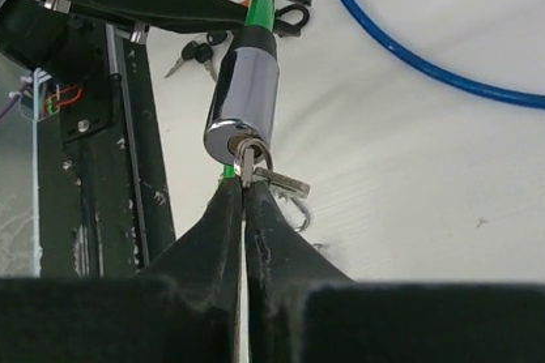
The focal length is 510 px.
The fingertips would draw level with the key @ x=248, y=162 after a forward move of 6 mm.
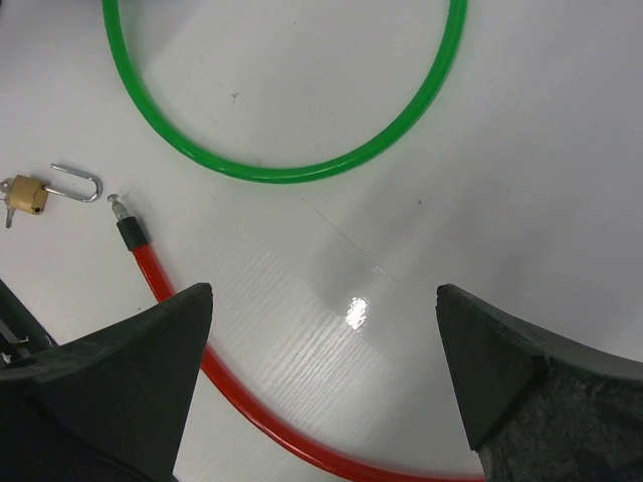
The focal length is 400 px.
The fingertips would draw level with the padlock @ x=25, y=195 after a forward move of 169 mm.
